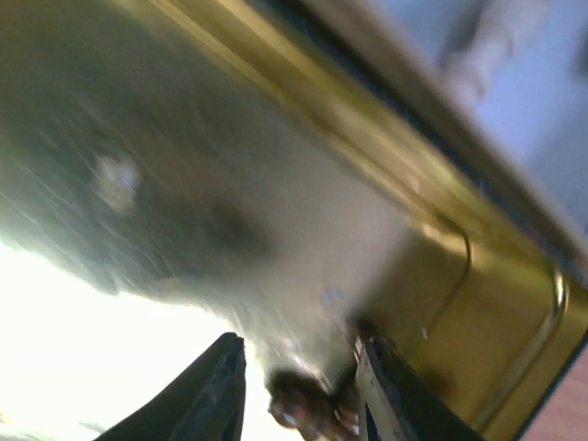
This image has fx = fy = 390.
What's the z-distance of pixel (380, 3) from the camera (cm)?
around 12.0cm
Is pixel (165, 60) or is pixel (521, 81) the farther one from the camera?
pixel (521, 81)
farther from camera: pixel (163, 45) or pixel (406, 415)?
pixel (163, 45)
